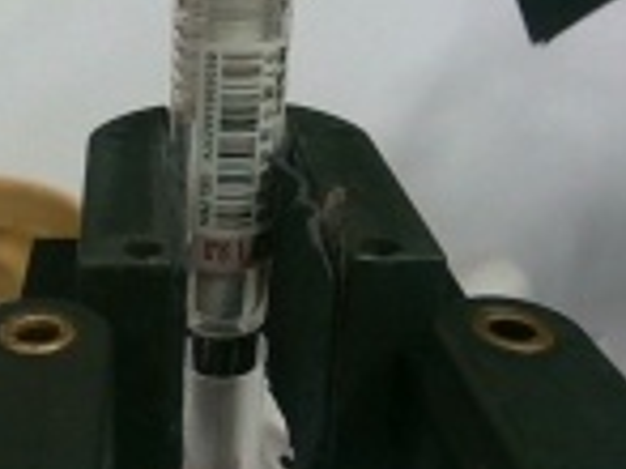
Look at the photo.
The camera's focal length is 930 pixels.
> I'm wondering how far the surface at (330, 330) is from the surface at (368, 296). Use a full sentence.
The 3D distance between the surface at (368, 296) and the surface at (330, 330) comes to 4 millimetres.
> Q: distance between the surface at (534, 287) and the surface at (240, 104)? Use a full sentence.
From the surface at (534, 287) to the surface at (240, 104) it is 264 millimetres.
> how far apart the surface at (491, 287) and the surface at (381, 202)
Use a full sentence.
The Euclidean distance from the surface at (491, 287) to the surface at (381, 202) measures 217 millimetres.
